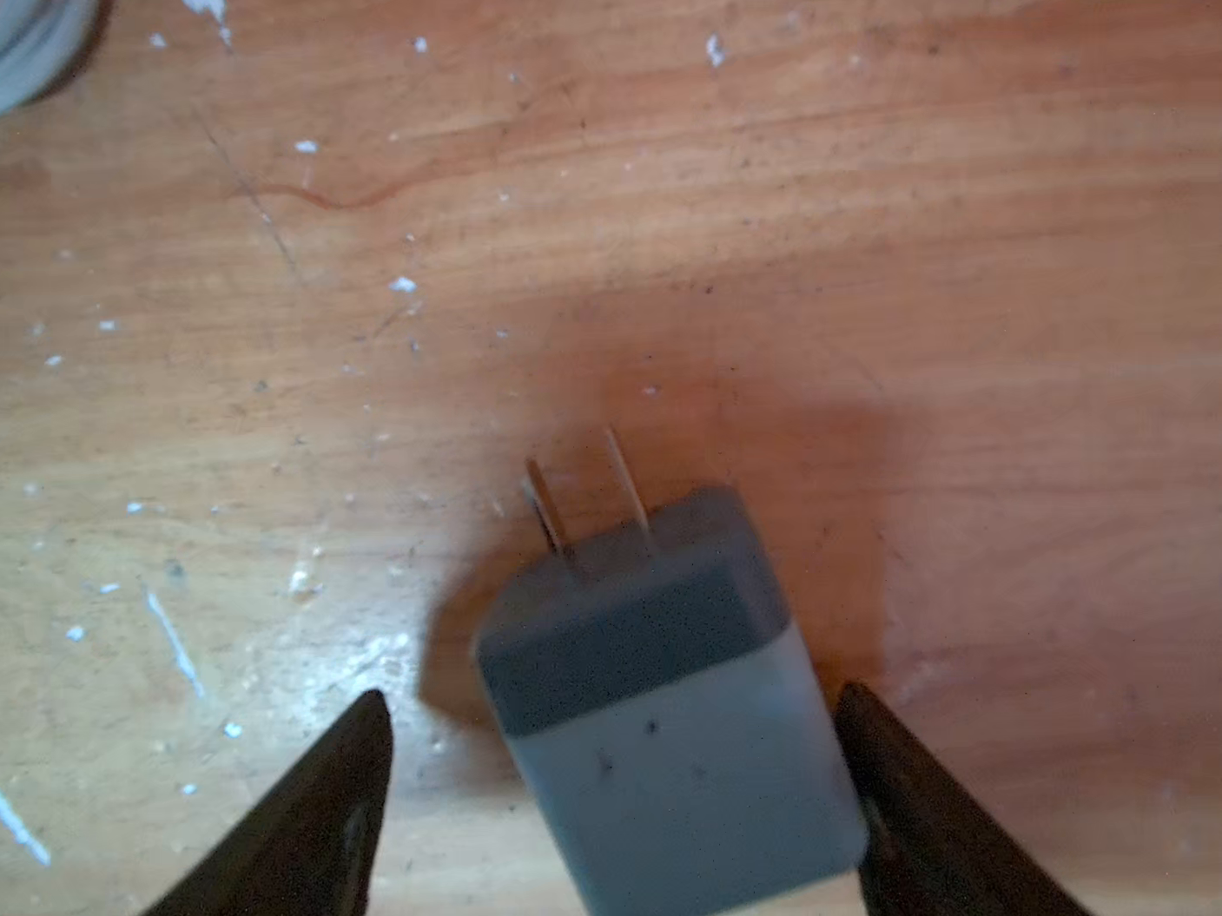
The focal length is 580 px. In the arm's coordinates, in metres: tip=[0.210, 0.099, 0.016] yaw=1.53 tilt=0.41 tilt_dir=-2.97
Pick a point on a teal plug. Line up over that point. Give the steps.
Teal plug: pixel (659, 745)
Spot straight below the gripper: (620, 718)
Error right in the image ≈ 0.007 m
Error up in the image ≈ 0.010 m (as if seen from straight overhead; perspective puts the point's pixel below the landing spot)
Image right, in the arm's axes = (cos(yaw), sin(yaw)) = (cos(1.53), sin(1.53)) = (0.041, 0.999)
Image up, in the arm's axes = (-sin(yaw), cos(yaw)) = (-0.999, 0.041)
Move = error right * image right + error up * image up = 0.007 * (0.041, 0.999) + 0.010 * (-0.999, 0.041) = (-0.010, 0.007) m
Goal = tip + move = (0.210, 0.099) + (-0.010, 0.007) = (0.200, 0.106) m
Distance to move = sqrt((-0.010)^2 + 0.007^2) = 0.012 m
Lined up already (within 0.02 m)? 0.012 < 0.02, so yes
